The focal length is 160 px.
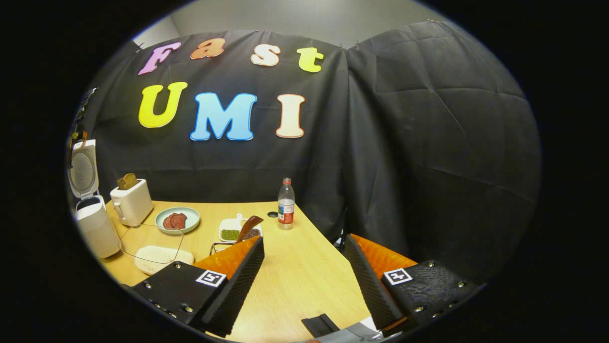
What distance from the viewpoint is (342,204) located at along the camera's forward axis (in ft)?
3.035

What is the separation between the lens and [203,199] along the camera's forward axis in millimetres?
762

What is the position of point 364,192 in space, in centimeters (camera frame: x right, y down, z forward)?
(30.9, 12.1, 77.8)

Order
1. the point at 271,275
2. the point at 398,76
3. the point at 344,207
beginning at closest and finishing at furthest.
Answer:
the point at 271,275, the point at 398,76, the point at 344,207

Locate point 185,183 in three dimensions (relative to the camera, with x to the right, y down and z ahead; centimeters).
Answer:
(-66.4, 7.5, 70.7)

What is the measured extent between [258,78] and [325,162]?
721 millimetres

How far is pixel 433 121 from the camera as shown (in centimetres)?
49.6

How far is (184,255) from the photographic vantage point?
1.014 ft

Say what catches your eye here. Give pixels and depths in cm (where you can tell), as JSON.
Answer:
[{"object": "chopstick holder", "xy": [218, 247]}, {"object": "wooden spoon", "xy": [249, 224], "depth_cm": 37.4}, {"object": "rice cooker", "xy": [91, 218]}, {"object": "toaster", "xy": [131, 201]}, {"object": "wooden bench", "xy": [292, 283], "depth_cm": 31.1}]

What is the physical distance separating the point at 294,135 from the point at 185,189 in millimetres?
731

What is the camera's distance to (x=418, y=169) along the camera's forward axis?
1.916 feet

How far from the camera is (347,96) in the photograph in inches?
35.69

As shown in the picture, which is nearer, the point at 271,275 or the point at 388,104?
the point at 271,275

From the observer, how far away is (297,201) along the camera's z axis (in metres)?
0.981

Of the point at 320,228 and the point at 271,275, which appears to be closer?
the point at 271,275

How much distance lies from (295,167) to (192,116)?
2.275 feet

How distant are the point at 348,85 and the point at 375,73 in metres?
0.223

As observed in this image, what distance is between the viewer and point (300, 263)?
1.289ft
